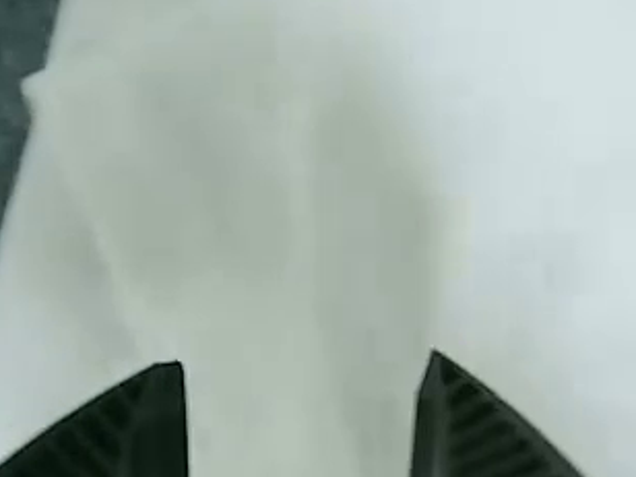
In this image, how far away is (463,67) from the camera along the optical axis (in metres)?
0.149

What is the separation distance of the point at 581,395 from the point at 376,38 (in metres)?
0.071

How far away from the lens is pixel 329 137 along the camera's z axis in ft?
0.501

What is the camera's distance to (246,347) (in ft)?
0.540

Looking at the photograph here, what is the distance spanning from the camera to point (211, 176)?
0.155 meters

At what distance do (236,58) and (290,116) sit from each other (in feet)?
0.042

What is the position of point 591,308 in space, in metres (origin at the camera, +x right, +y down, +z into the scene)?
(0.045, 0.012, 0.162)

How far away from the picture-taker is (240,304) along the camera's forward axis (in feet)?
0.532

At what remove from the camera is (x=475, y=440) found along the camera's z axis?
4.39 inches

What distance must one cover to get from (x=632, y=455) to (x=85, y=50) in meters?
0.116

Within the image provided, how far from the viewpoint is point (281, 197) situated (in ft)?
0.512

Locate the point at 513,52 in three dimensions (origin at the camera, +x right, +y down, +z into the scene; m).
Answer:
(0.030, -0.029, 0.148)

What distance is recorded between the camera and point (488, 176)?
155 millimetres

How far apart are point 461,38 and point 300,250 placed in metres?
0.043

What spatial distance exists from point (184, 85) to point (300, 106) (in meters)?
0.019

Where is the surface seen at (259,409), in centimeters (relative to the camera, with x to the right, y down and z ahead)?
(-1.1, 3.1, 16.8)

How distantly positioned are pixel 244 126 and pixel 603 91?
56 millimetres

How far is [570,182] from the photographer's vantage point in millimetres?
155
